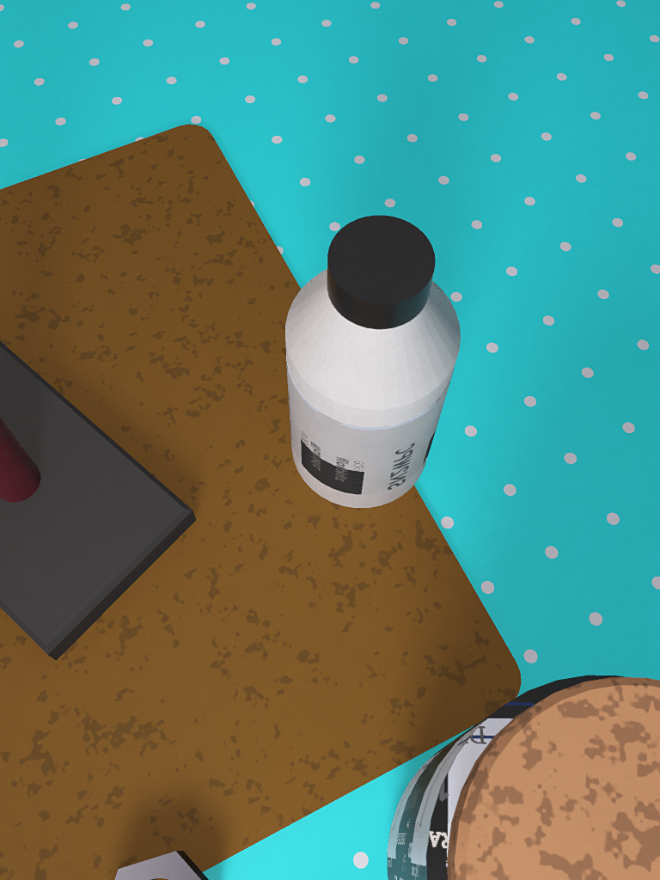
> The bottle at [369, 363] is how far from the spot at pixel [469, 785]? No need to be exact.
About 12 centimetres.
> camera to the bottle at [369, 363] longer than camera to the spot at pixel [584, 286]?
No.
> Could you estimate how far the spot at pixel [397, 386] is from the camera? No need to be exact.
About 26 centimetres.
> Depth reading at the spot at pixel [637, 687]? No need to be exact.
About 19 centimetres.
